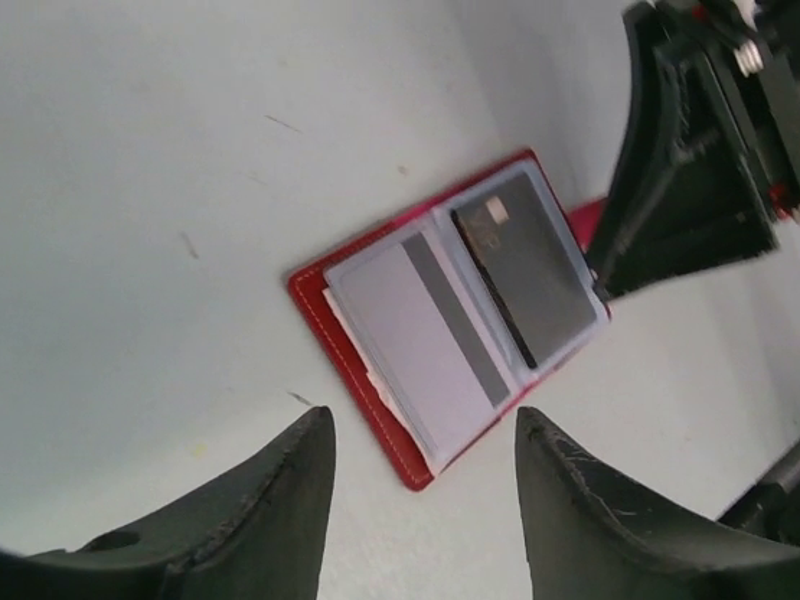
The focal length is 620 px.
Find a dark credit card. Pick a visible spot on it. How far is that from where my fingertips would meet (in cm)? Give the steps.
Where the fingertips would meet: at (423, 422), depth ≈ 14.9 cm
Dark credit card: at (513, 238), depth ≈ 30.2 cm
Forward = object depth - fingertip depth = 30.2 - 14.9 = 15.3 cm
Right of the fingertips ≈ 4.3 cm
Down from the fingertips ≈ -7.1 cm
Distance = √(forward² + right² + down²) = √(15.3² + 4.3² + (-7.1)²) = 17.4 cm
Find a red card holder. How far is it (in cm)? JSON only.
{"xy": [306, 284], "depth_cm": 24.8}
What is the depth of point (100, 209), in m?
0.211
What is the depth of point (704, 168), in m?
0.246
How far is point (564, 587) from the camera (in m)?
0.093
